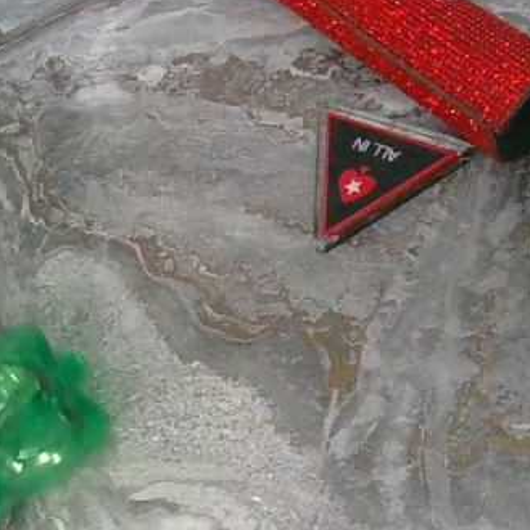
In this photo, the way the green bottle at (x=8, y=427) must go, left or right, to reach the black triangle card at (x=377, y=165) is right.
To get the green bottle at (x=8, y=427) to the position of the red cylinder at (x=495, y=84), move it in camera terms 6.5 in to the right, 4.6 in up and 0.6 in back.
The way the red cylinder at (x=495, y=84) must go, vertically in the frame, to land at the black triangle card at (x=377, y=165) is down.
